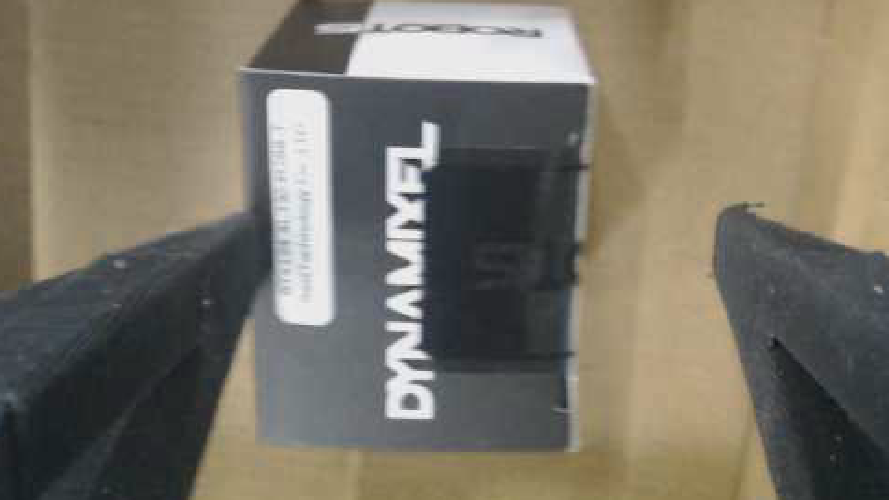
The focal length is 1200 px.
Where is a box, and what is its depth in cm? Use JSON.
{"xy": [421, 137], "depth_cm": 16.7}
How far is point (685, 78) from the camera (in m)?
0.217
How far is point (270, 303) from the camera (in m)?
0.177
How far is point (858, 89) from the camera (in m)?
0.198
